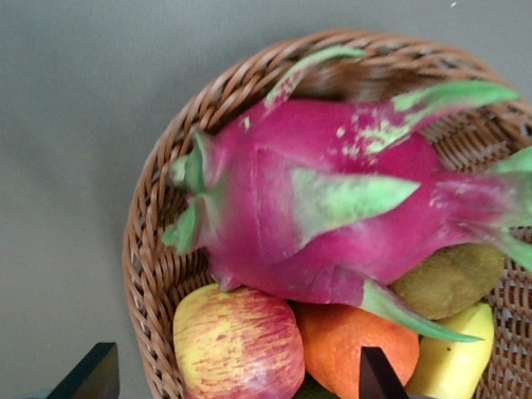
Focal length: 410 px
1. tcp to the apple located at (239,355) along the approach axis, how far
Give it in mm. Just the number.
19
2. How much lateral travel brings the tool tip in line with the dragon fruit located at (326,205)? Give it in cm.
right: 3.2
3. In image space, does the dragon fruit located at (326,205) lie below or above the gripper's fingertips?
above
